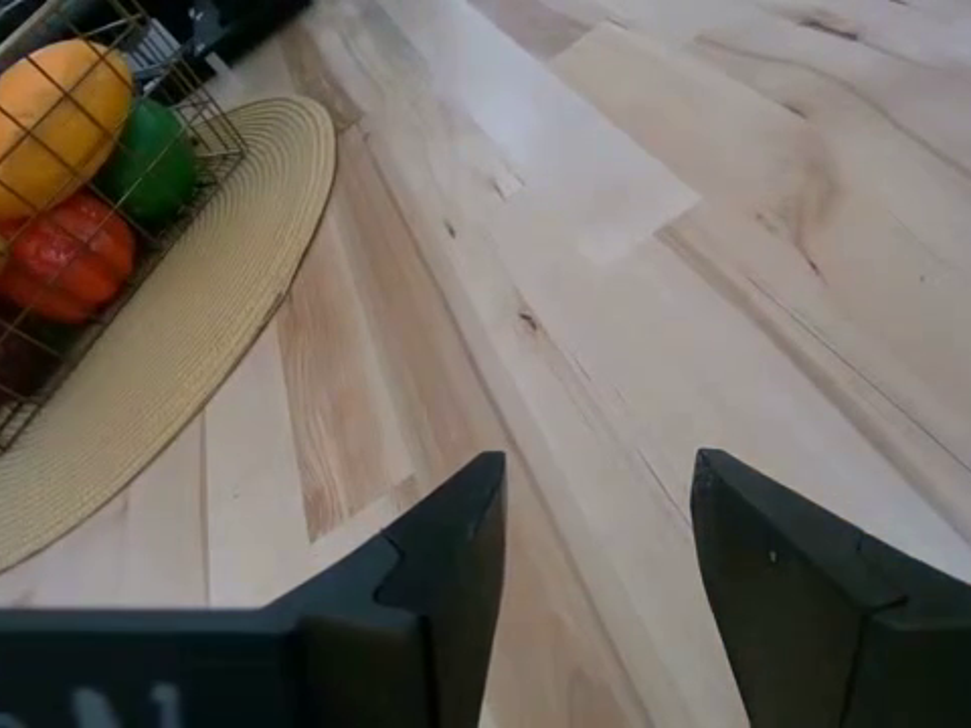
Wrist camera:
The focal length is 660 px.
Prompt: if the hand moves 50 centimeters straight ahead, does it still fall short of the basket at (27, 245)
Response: No

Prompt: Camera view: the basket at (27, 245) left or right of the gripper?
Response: Left

